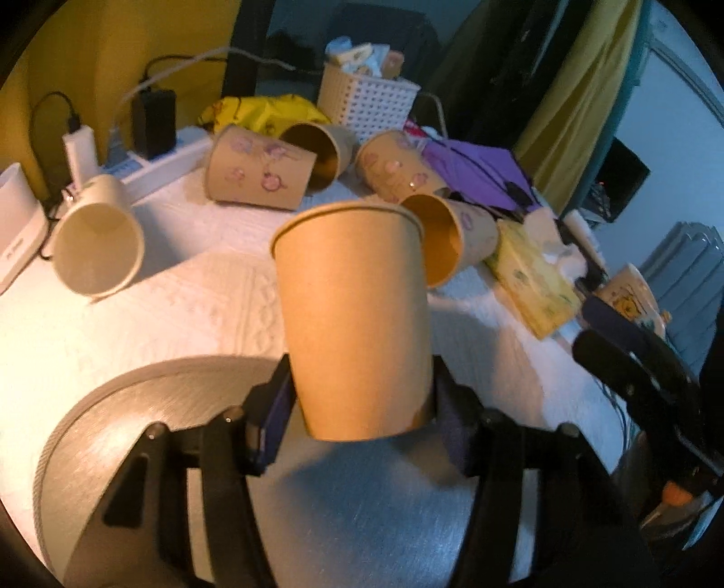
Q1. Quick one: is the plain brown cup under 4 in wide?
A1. yes

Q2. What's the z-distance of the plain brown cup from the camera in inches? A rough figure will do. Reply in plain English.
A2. From the lens, the plain brown cup is about 3 in away.

